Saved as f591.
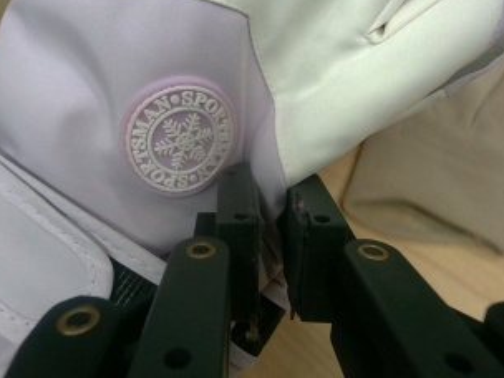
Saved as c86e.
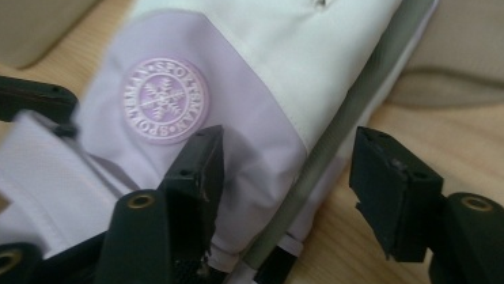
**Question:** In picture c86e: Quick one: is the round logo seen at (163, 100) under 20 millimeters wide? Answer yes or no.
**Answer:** no

